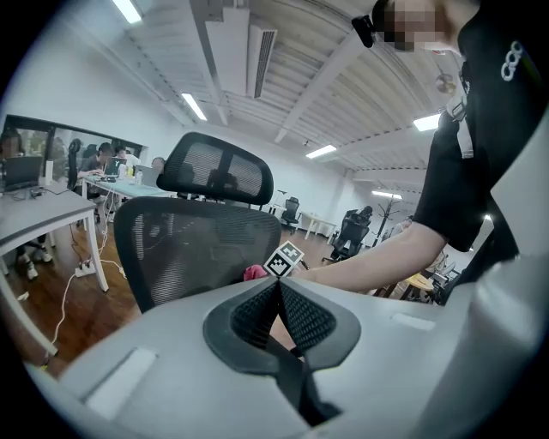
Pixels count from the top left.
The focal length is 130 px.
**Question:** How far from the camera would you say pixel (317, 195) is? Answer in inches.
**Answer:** It's about 165.5 in away.

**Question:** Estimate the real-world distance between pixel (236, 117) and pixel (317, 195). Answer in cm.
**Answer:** My estimate is 355.9 cm.

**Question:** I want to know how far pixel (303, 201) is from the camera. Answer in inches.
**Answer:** Estimated at 165.5 in.

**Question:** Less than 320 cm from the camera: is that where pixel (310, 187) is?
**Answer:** no

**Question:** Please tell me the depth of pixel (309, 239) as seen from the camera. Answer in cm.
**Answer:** About 384.0 cm from the camera.

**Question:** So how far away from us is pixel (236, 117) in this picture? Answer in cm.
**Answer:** 324.5 cm.

